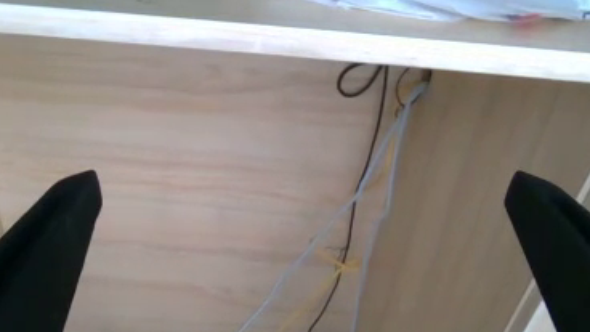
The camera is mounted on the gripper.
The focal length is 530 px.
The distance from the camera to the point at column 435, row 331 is 0.66 m.
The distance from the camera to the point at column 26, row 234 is 0.10 m.
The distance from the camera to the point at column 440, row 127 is 0.71 m.
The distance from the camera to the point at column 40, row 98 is 0.84 m.
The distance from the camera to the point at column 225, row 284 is 1.06 m.
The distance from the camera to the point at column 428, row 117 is 0.75 m.
